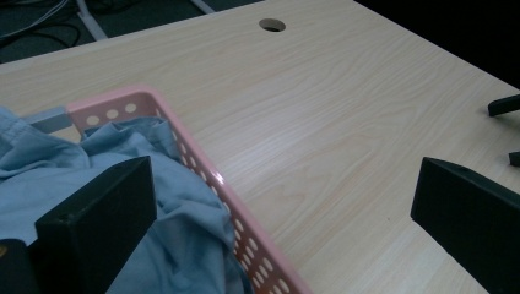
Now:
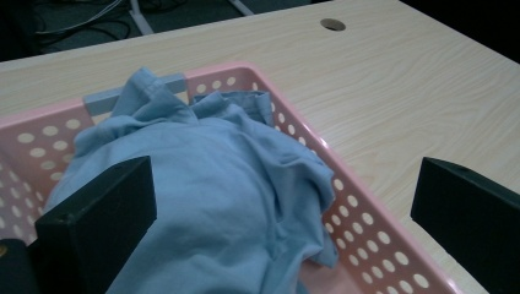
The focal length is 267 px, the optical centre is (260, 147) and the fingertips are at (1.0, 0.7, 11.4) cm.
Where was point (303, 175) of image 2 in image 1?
[192, 223]
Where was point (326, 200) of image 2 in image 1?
[227, 244]
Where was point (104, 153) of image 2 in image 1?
out of view
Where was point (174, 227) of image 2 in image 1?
out of view
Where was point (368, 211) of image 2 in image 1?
[266, 256]
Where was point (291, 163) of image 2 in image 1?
[171, 213]
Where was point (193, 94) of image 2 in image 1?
[83, 128]
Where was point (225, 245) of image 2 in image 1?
out of view
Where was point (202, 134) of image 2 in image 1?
[78, 182]
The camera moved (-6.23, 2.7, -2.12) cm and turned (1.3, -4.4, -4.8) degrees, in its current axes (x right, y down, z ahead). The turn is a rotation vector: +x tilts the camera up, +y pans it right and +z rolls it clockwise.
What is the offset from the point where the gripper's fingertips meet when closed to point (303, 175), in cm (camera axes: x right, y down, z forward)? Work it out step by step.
Match in image 1: (192, 223)
Lens distortion: small
With the camera's turn undone = (192, 223) rotated by (-1.3, 4.4, 4.8) degrees = (207, 223)
Parallax in x = 207 - 303 = -96 px
Pixels from centre = 207 - 260 = -53 px
Depth = (focal length * move right - pixels from centre * move ahead) / parallax = (267 * (-6.23) - (-53) * (-2.12)) / (-96) = (-1663.41 - 112.36) / (-96) = -1775.77 / (-96) = 18.5 cm
Right of the camera = (x - centre x) * depth / focal length = (303 - 260) * 18.5 / 267 = 3.0 cm
Down from the camera = (y - centre y) * depth / focal length = (175 - 147) * 18.5 / 267 = 1.9 cm
Offset = (right, down, depth) - fingertips = (3.0, 1.9, 18.5) - (1.0, 0.7, 11.4) = (2.0, 1.2, 7.1) cm
Between the fingers? no
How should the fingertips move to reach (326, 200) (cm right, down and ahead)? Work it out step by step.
Match in image 1: (227, 244)
Lens distortion: small
With the camera's turn undone = (227, 244) rotated by (-1.3, 4.4, 4.8) degrees = (239, 248)
Parallax in x = 239 - 326 = -87 px
Pixels from centre = 239 - 260 = -21 px
Depth = (focal length * move right - pixels from centre * move ahead) / parallax = (267 * (-6.23) - (-21) * (-2.12)) / (-87) = (-1663.41 - 44.52) / (-87) = -1707.93 / (-87) = 19.6 cm
Right of the camera = (x - centre x) * depth / focal length = (326 - 260) * 19.6 / 267 = 4.8 cm
Down from the camera = (y - centre y) * depth / focal length = (200 - 147) * 19.6 / 267 = 3.9 cm
Offset = (right, down, depth) - fingertips = (4.8, 3.9, 19.6) - (1.0, 0.7, 11.4) = (3.8, 3.2, 8.2) cm
Between the fingers? no
